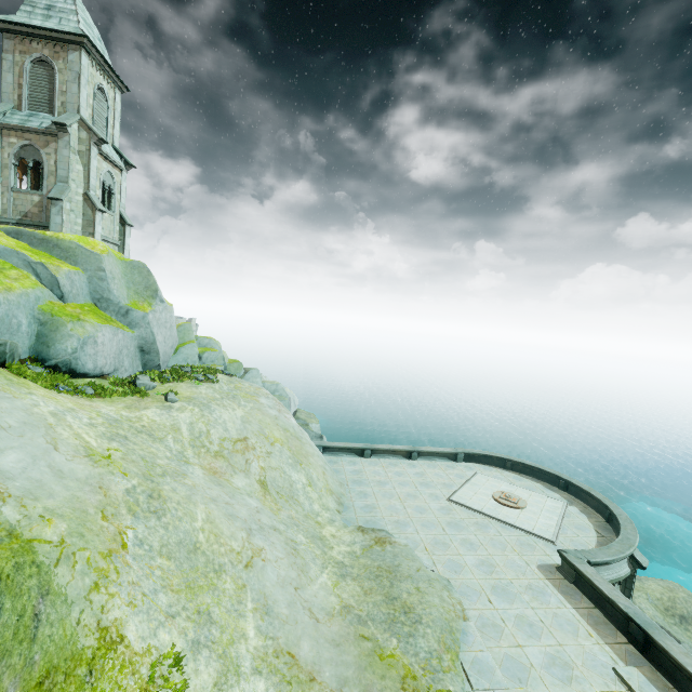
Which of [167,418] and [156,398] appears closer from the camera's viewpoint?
[167,418]

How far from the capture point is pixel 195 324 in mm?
75250

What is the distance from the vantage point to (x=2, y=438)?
8.76 meters

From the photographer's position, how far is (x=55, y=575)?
712cm

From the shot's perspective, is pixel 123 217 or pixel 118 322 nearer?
pixel 118 322

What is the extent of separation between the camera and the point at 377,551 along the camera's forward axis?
1507cm

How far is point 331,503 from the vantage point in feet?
61.2

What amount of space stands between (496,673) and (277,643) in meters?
6.69

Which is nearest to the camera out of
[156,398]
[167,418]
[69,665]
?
[69,665]

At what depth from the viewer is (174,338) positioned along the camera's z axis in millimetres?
23125

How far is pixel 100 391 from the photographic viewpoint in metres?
15.7

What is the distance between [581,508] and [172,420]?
24.2 metres

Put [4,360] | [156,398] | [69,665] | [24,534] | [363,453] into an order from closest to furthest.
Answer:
[69,665]
[24,534]
[4,360]
[156,398]
[363,453]

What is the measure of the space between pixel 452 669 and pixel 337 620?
363 centimetres

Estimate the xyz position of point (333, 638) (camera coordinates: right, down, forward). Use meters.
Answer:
(-0.38, 8.88, 10.51)

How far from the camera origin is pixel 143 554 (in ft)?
29.5

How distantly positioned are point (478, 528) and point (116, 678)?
16.5 metres

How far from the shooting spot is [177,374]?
2119 cm

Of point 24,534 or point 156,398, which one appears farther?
point 156,398

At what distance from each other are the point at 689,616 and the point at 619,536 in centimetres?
1401

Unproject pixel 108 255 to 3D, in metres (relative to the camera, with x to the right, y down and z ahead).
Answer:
(-13.52, -5.14, 19.70)

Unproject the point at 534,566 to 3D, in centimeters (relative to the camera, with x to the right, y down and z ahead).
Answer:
(857, 1000, 1572)

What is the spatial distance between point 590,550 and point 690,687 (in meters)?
5.53
